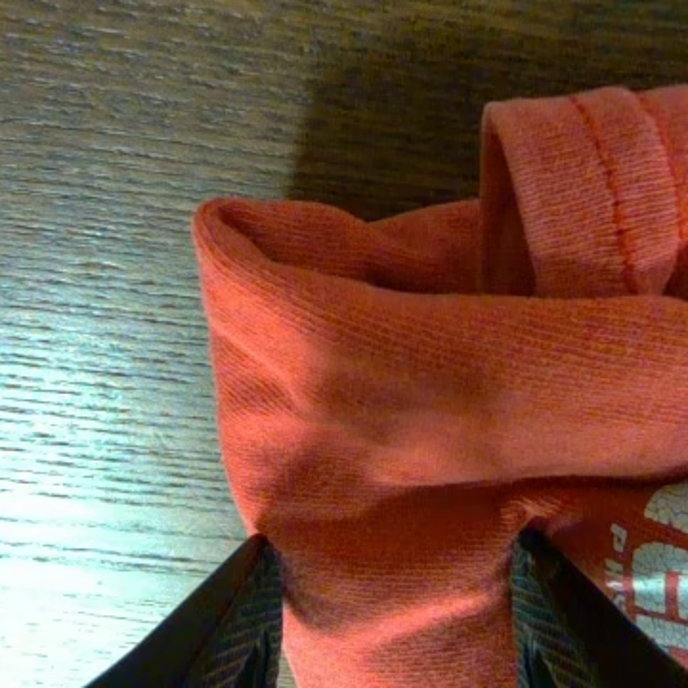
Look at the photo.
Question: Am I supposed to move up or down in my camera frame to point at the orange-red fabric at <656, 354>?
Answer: up

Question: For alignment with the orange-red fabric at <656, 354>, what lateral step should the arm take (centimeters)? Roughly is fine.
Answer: right by 3

